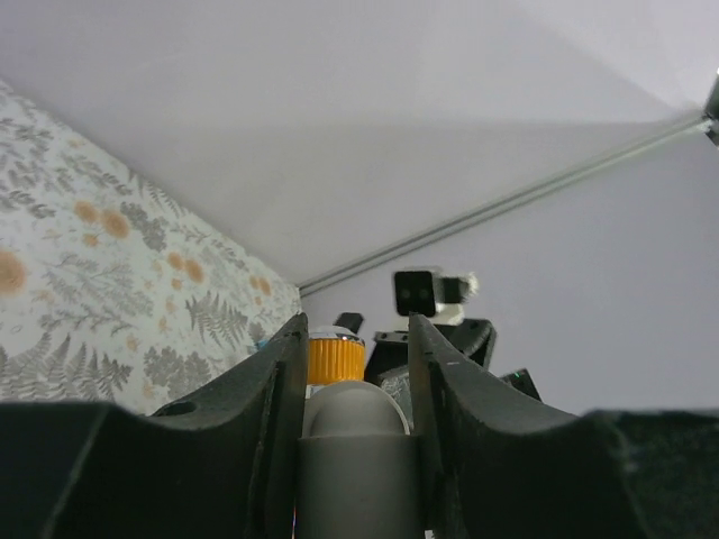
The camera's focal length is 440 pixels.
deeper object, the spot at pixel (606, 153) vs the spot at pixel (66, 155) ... the spot at pixel (606, 153)
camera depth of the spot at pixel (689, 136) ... 89.9cm
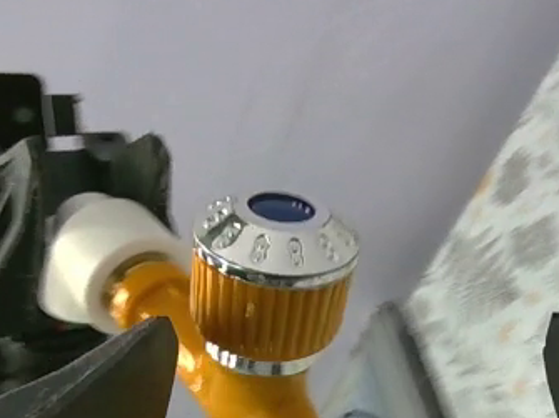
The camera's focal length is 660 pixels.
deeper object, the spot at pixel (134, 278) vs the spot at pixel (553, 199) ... the spot at pixel (553, 199)
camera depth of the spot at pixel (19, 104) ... 34.8cm
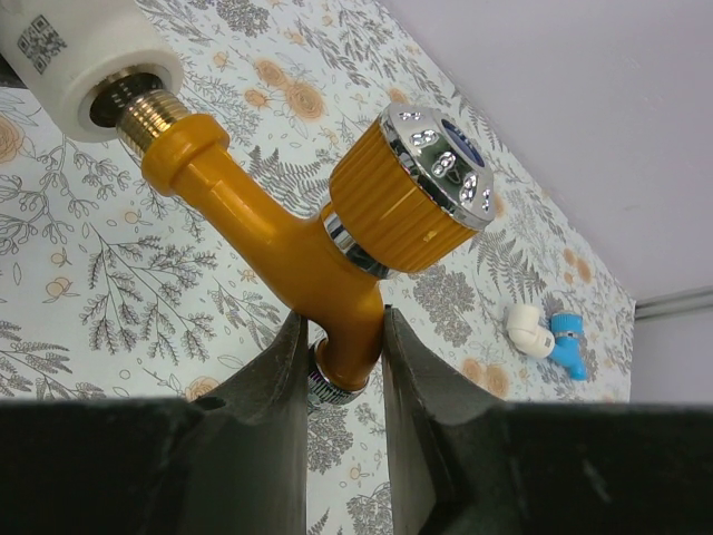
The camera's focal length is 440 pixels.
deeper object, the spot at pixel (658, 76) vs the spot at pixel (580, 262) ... the spot at pixel (580, 262)
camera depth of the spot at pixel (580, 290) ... 65.6cm
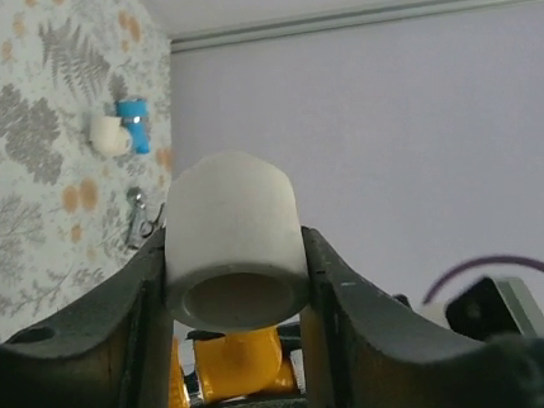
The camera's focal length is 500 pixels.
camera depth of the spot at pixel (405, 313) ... 8.9cm
